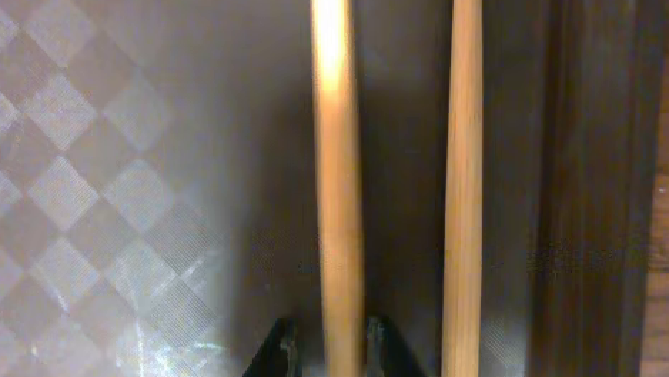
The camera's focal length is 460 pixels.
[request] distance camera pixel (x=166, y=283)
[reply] Maybe 4.0 inches.
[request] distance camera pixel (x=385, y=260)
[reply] Maybe 3.8 inches.
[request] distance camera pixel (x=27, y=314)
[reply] Maybe 4.1 inches.
